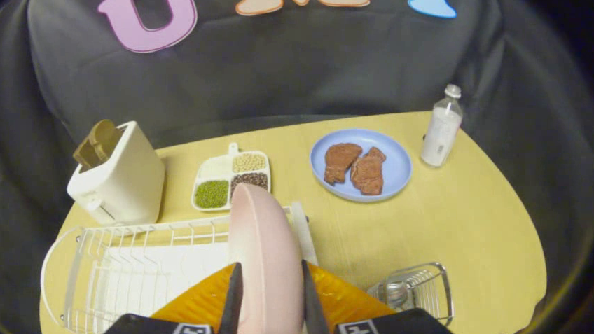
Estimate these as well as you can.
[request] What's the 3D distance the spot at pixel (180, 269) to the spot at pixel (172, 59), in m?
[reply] around 0.569 m
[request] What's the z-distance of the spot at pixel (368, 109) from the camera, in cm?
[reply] around 66.1 cm
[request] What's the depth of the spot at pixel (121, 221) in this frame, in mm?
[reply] around 296 mm
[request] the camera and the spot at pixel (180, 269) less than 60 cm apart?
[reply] yes
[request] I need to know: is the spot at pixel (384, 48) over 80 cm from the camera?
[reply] no
